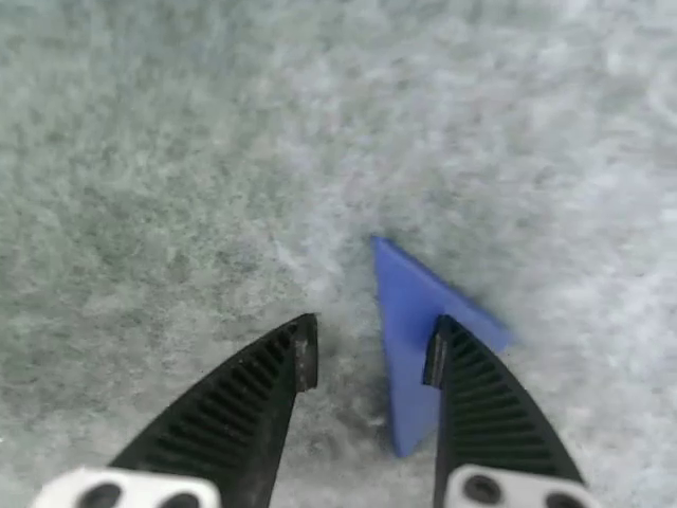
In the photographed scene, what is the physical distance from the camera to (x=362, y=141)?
13.8 cm

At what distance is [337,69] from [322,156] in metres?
0.02

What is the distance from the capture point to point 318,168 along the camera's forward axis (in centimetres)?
13.9

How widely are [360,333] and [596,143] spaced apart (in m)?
0.10

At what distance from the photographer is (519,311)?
0.544 feet

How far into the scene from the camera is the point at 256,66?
127 millimetres

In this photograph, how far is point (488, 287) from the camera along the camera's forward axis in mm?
161

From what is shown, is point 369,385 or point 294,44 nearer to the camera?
point 294,44

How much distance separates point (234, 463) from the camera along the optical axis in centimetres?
8.2

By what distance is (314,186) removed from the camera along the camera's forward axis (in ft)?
0.46

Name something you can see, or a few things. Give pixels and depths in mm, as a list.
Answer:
- loose blue triangle [407,303]: 142 mm

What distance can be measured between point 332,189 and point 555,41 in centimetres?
7.6

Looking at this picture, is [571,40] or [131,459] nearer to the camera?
[131,459]

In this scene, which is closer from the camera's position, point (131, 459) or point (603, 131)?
point (131, 459)

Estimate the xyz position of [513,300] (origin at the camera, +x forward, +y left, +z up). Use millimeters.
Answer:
(164, -62, -18)

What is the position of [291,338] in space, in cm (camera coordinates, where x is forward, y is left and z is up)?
(11.4, 1.0, -2.1)

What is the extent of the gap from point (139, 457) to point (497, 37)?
0.13 meters

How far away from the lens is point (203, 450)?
0.08 m
